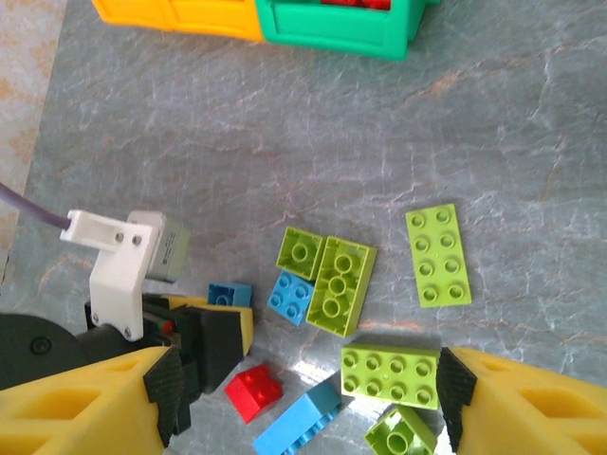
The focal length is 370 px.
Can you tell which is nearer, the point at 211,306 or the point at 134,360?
the point at 134,360

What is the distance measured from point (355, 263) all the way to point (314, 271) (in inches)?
1.19

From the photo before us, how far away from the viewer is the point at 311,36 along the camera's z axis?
27.1 centimetres

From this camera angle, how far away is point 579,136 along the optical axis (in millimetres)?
216

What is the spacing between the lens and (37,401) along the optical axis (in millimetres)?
65

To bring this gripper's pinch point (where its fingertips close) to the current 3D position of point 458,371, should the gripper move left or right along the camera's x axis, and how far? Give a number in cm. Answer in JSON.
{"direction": "right", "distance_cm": 3.3}

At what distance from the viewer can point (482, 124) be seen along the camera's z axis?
0.793 ft

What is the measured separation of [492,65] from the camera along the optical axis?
0.24 m

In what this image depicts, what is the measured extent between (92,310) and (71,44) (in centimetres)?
44.8

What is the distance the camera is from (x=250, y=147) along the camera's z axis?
13.14 inches

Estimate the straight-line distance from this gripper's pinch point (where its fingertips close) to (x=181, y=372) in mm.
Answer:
33

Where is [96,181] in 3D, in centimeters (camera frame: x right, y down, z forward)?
(-25.5, -5.2, 44.5)

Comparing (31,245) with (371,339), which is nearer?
(371,339)

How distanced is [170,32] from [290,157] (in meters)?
0.23

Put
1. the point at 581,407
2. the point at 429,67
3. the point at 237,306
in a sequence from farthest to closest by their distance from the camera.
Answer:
the point at 237,306 → the point at 429,67 → the point at 581,407

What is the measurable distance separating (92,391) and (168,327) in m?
0.16

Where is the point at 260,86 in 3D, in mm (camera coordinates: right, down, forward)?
(-43, -125, 334)

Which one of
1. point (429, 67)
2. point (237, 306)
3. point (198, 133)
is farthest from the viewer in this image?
point (198, 133)

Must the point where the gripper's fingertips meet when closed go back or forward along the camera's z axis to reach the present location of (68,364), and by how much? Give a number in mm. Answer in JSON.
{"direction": "forward", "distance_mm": 51}

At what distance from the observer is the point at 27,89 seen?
0.57 meters

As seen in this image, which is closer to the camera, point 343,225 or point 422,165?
point 422,165

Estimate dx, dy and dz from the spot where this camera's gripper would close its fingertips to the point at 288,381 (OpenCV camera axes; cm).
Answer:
(-1.5, 9.0, 20.0)

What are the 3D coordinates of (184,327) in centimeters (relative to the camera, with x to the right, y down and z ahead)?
(-7.6, 6.3, 22.7)

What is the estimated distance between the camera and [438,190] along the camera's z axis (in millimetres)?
252

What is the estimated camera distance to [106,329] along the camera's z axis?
21.3cm

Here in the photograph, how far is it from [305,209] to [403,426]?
0.17m

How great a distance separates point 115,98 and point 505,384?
0.49 metres
